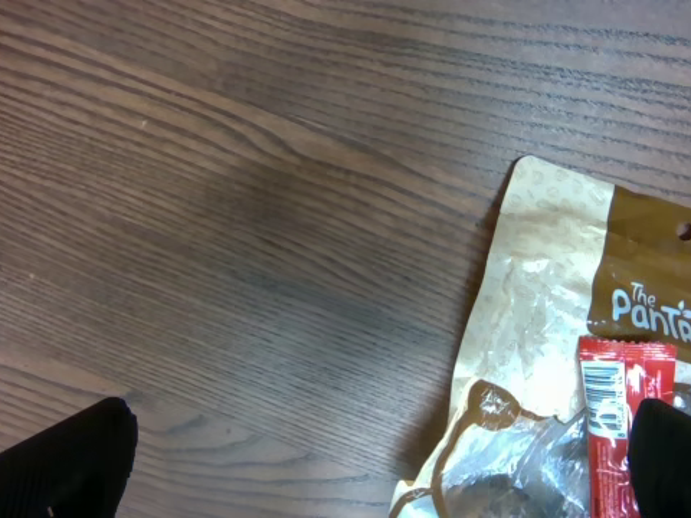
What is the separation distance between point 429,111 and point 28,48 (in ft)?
0.593

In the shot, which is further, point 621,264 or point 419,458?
point 419,458

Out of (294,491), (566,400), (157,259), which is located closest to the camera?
(566,400)

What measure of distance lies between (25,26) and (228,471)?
0.239 m

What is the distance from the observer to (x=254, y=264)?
0.227 meters

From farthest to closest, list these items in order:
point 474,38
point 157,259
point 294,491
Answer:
point 294,491
point 157,259
point 474,38

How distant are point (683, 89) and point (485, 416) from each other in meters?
0.163

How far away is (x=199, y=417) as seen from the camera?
25.6 centimetres

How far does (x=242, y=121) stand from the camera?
0.210m

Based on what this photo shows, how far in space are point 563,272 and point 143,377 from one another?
8.63 inches

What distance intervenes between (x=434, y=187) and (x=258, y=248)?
0.284ft

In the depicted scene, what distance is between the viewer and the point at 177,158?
219 millimetres

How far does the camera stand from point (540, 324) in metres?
0.214

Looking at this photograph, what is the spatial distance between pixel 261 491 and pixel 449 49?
0.808ft

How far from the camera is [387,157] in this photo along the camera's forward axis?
0.204 metres

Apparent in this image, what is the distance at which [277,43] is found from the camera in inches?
7.84

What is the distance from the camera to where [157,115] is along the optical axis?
0.215m

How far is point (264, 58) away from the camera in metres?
0.201

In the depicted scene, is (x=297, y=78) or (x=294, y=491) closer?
(x=297, y=78)

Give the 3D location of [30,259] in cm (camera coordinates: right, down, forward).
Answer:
(-15.9, 0.0, 24.5)

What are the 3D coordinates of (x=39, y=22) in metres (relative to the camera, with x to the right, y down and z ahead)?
(-0.134, -0.104, 0.212)

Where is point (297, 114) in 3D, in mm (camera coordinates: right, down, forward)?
(-21, -63, 206)

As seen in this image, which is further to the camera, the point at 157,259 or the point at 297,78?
the point at 157,259
